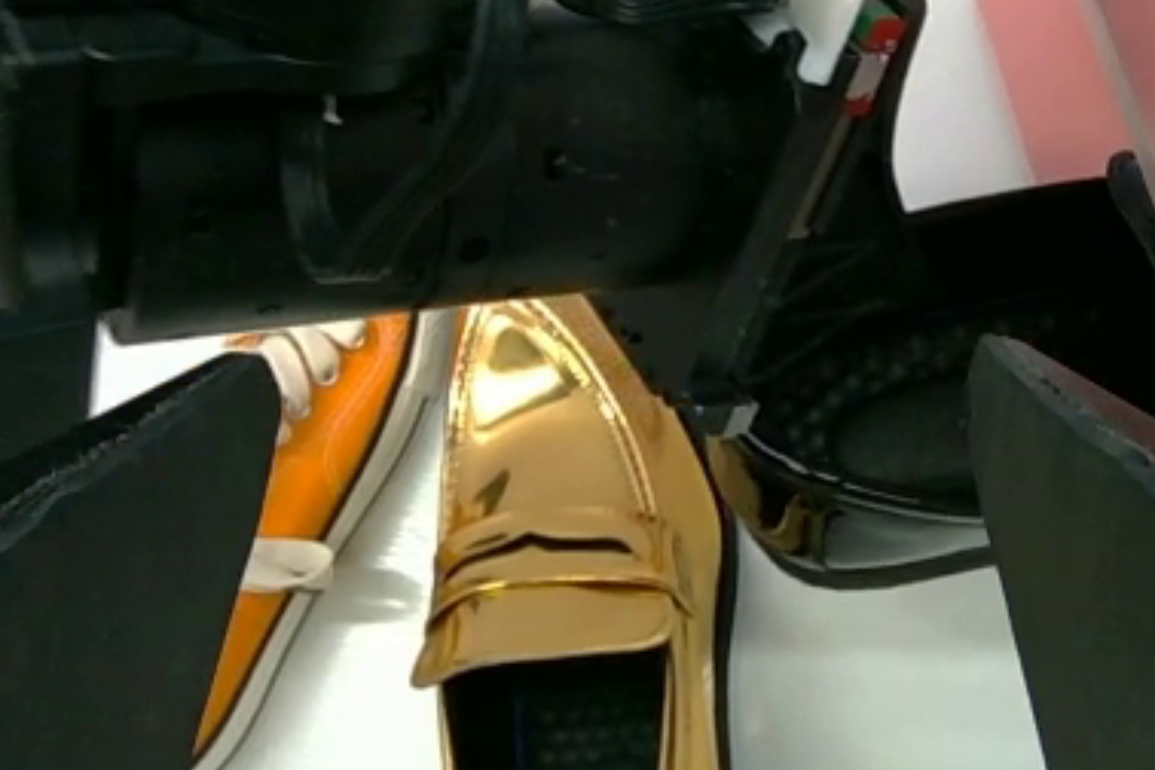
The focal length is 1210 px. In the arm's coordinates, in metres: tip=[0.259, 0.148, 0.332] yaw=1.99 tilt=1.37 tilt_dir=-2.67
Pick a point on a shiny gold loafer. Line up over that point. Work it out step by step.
Shiny gold loafer: at (582, 606)
Going straight down, the gripper lands at: (866, 687)
Gap right in the picture ≈ -0.077 m
Gap up in the picture ≈ 0.016 m
Picture right, in the arm's axes = (cos(yaw), sin(yaw)) = (cos(1.99), sin(1.99)) = (-0.407, 0.913)
Picture up, in the arm's axes = (-sin(yaw), cos(yaw)) = (-0.913, -0.407)
Move = gap right × picture right + gap up × picture up = -0.077 × (-0.407, 0.913) + 0.016 × (-0.913, -0.407) = (0.017, -0.077) m
Target = tip + move = (0.259, 0.148) + (0.017, -0.077) = (0.276, 0.071) m
Distance to move = √(0.017² + (-0.077)²) = 0.079 m
Lined up to begin with (within 0.02 m)? 0.079 ≥ 0.02, so no
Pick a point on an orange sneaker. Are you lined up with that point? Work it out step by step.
Orange sneaker: at (359, 380)
Going straight down, the gripper lands at: (866, 687)
Gap right in the picture ≈ -0.181 m
Gap up in the picture ≈ 0.112 m
Picture right, in the arm's axes = (cos(yaw), sin(yaw)) = (cos(1.99), sin(1.99)) = (-0.407, 0.913)
Picture up, in the arm's axes = (-sin(yaw), cos(yaw)) = (-0.913, -0.407)
Move = gap right × picture right + gap up × picture up = -0.181 × (-0.407, 0.913) + 0.112 × (-0.913, -0.407) = (-0.029, -0.211) m
Target = tip + move = (0.259, 0.148) + (-0.029, -0.211) = (0.230, -0.063) m
Distance to move = √((-0.029)² + (-0.211)²) = 0.213 m
Lined up (within 0.02 m)? 0.213 ≥ 0.02, so no
